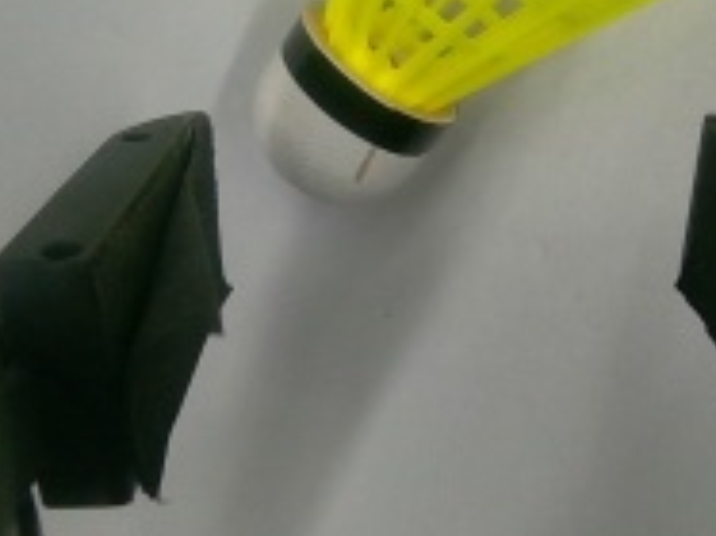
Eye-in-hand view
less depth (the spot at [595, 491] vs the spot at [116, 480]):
the spot at [116, 480]
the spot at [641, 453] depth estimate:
6 inches
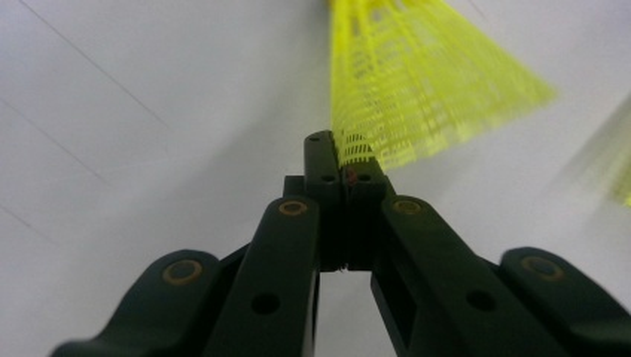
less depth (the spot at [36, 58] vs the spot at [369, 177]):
the spot at [369, 177]
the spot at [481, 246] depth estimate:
6 inches
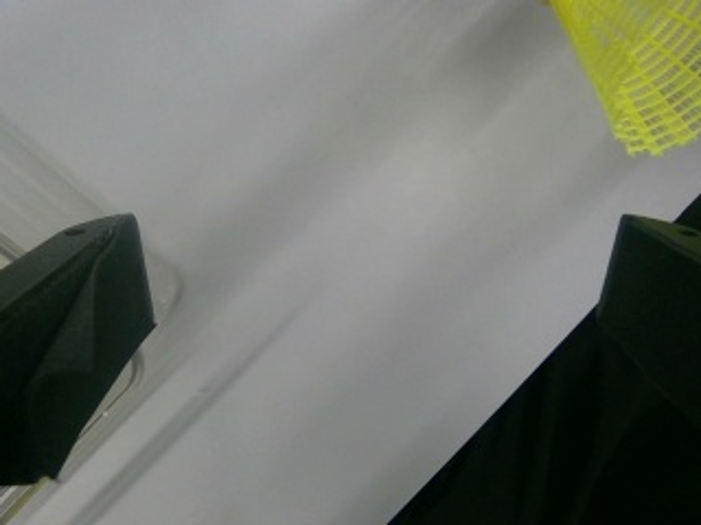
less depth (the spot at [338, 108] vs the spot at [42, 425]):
the spot at [42, 425]
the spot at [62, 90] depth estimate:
6 inches
